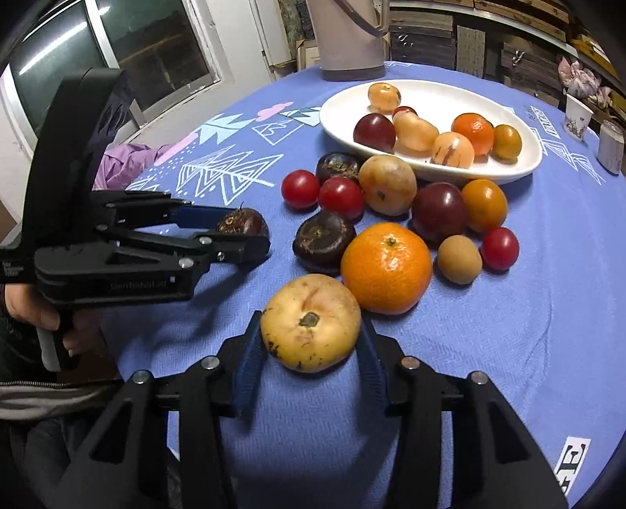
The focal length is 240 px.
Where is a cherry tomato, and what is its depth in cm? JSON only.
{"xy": [301, 186], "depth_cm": 17.3}
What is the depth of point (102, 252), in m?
0.076
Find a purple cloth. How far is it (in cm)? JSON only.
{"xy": [122, 163], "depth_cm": 63.4}
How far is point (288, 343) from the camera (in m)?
0.093
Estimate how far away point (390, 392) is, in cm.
6.5
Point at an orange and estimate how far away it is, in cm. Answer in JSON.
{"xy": [385, 264], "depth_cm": 10.2}
